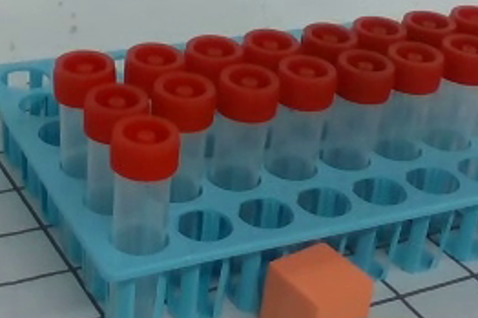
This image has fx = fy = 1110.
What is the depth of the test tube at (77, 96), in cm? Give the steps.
Physical size ≈ 5.0 cm
Opposite edges: (60, 151), (91, 52)
Apparent size = sqrt((91 - 60)^2 + (151 - 52)^2) = 104 px
Distance from the camera = focal length * physical size / apparent size = 1110 * 5.0 / 104 = 53.4 cm
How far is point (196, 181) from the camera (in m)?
0.515
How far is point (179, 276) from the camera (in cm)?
50.3
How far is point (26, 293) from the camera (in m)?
0.526
